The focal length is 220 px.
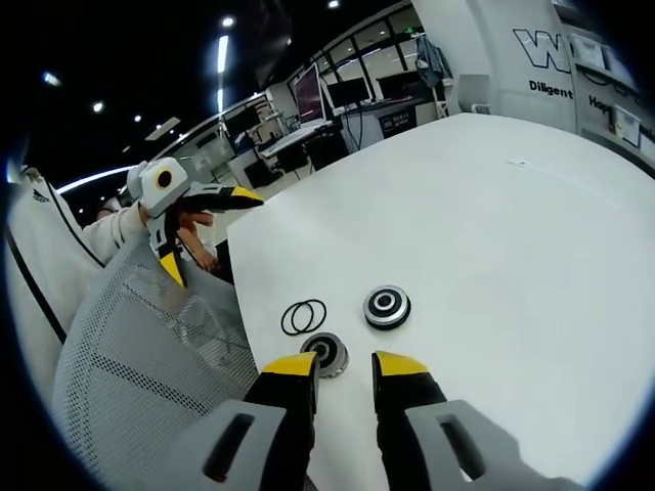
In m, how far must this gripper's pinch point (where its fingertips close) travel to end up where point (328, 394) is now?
0.07

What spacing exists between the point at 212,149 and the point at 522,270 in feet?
19.84

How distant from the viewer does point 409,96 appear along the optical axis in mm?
1914

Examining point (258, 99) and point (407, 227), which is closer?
point (407, 227)

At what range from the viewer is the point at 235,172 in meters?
3.44

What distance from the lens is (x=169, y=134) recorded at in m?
3.69

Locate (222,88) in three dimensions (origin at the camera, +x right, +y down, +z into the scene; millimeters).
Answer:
(-2549, -3625, 3288)

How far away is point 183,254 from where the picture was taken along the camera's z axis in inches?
28.71

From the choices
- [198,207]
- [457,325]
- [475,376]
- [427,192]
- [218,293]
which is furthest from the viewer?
[427,192]

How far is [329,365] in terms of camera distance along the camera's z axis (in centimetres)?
16.2

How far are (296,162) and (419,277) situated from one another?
12.410 ft

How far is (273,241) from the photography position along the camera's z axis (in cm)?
38.5

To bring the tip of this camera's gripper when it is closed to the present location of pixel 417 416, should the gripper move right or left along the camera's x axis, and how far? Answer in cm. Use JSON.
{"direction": "right", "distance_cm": 2.0}

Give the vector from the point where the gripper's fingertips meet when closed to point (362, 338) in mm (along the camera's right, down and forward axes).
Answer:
(20, 19, 64)

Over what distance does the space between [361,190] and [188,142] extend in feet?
20.14

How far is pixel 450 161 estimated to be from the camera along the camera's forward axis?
405mm

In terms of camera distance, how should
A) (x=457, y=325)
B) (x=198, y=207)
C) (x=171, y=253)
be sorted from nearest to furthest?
(x=457, y=325), (x=171, y=253), (x=198, y=207)

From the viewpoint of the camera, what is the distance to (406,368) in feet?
0.26

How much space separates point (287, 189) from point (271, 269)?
0.34m

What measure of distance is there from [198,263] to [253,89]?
18.451 ft

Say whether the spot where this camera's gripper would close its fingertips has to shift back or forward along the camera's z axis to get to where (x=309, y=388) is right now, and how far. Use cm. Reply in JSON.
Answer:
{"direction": "back", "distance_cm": 5.0}

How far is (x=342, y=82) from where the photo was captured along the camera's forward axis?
2115 millimetres

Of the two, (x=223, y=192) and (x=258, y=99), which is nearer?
(x=223, y=192)

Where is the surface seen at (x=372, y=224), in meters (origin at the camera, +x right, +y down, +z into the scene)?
(0.052, -0.040, 0.320)

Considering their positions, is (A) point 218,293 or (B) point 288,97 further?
(B) point 288,97

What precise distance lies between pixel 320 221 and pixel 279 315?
0.19 meters

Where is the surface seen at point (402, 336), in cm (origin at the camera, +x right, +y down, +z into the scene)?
(5.9, 7.6, 17.7)
